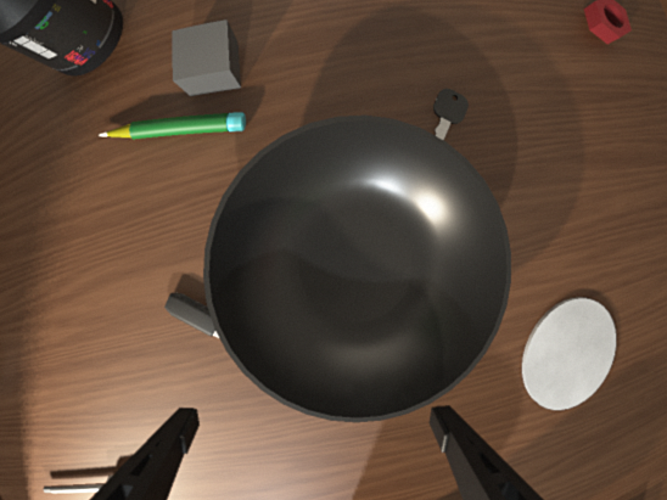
<question>How far is the plug @ (190, 313) laterally from where the fingertips are? A rough figure will do.</question>
<answer>left 8 cm</answer>
<question>How far is the coaster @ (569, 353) beyond where the jaws currently end, along the gripper axis? A rough figure will do.</question>
<answer>13 cm</answer>
<question>If I'm the end effector, what's the offset to the bottle from my fingertips? A rough figure will do.</question>
<answer>left 14 cm, up 16 cm, forward 9 cm</answer>
<question>Is the coaster located on the left relative to the gripper in this image? (yes/no)</question>
<answer>no</answer>
<question>In the wrist camera image, what side-to-side and up-down translation aligns the tool tip with the cube @ (206, 59)? A rough figure will do.</question>
<answer>left 6 cm, up 14 cm</answer>
